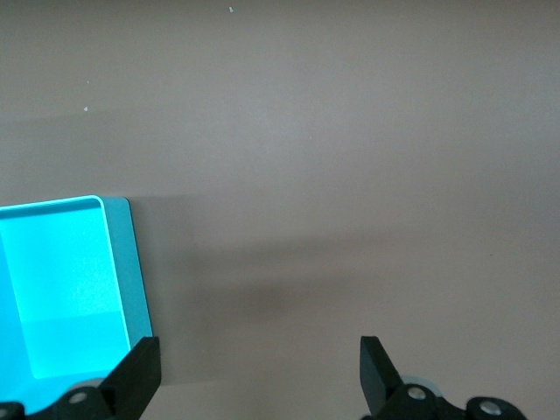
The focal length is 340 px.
### What distance separates point (143, 341) from the camera in centimeters?
14.4 centimeters

### camera distance: point (239, 323) less than the tray at (123, 263)?
no

### Check whether point (100, 62) lies at a greater depth than point (273, 371).
no

### Give the depth of point (252, 99) relative to the camera. Answer in centimeters.
54.1 centimeters

### From this vantage point, how far off is point (375, 140) in centimeters?
55.4 centimeters

### Work out how far point (375, 140) is from the tray at (123, 263). Answer in centimeters.
43.7 centimeters

### Please tell me the depth of point (157, 63) as seen from the camera. Answer in centimeters.
53.1 centimeters

